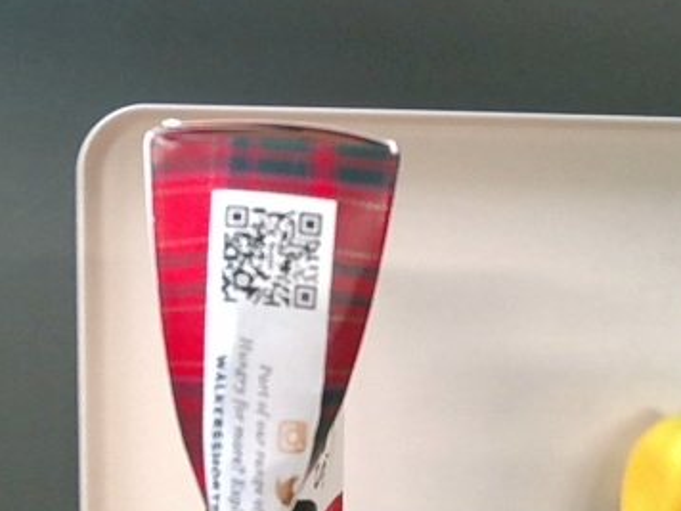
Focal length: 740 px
red cookie box (x, y):
x=266, y=341
pixel x=343, y=54 depth estimate:
397 millimetres
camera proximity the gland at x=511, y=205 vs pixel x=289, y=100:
No gland in this image
